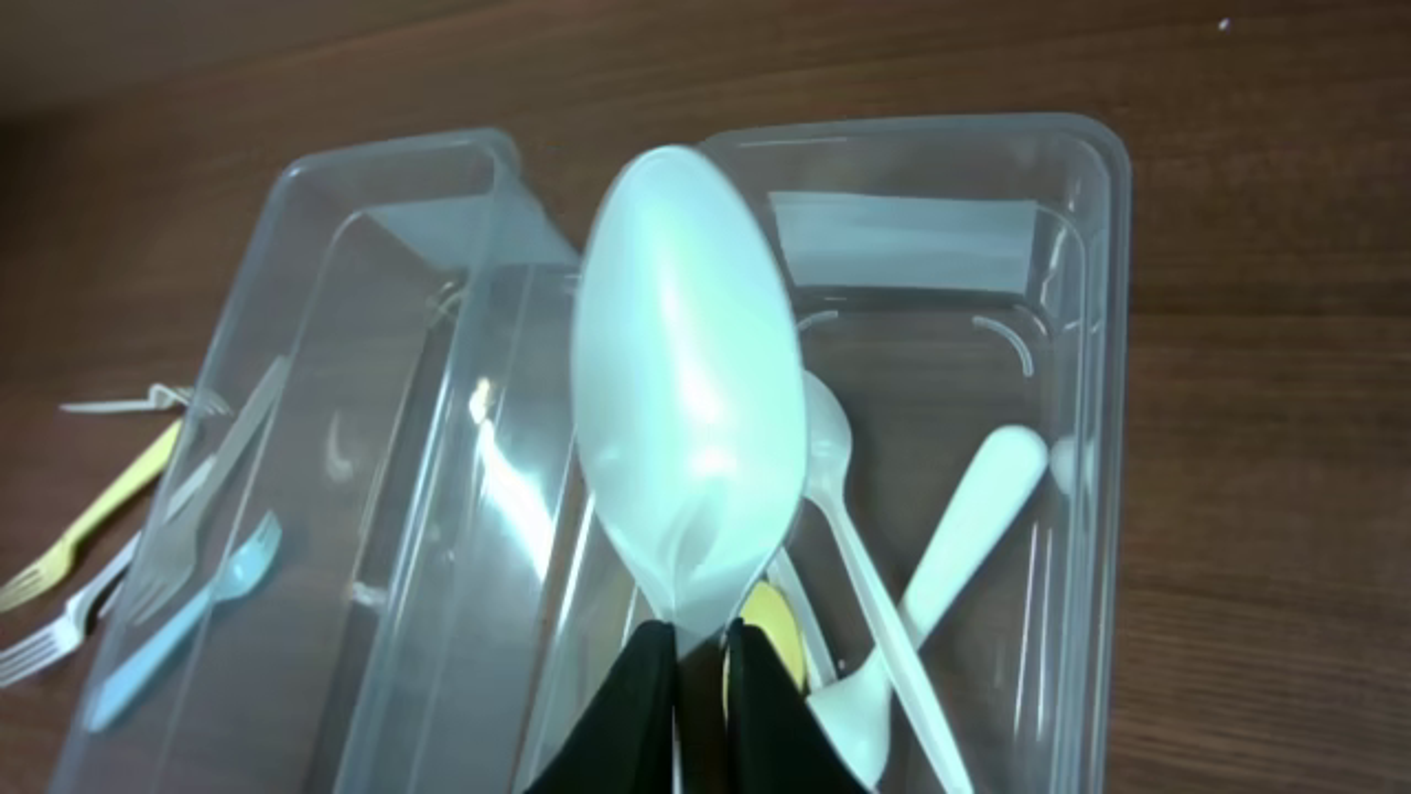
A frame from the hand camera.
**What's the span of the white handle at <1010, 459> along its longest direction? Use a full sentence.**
A ruler laid along the white handle at <1010, 459> would read about 8.3 centimetres.

